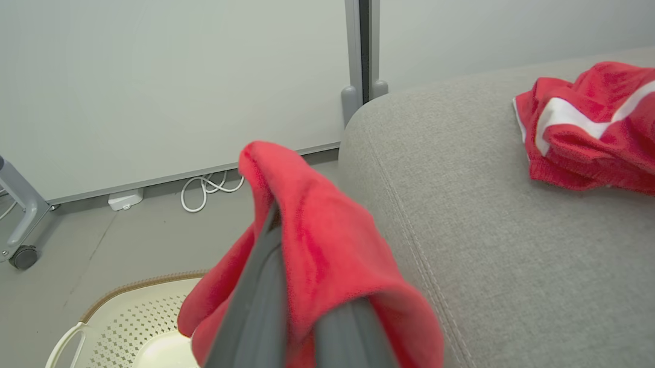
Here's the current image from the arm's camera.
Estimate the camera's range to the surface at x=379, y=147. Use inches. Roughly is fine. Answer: roughly 15 in
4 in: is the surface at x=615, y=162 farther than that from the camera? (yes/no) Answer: yes
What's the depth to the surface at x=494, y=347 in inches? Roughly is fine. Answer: roughly 8 in
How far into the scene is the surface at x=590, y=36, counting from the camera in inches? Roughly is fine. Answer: roughly 29 in
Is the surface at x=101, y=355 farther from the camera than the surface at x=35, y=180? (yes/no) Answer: no
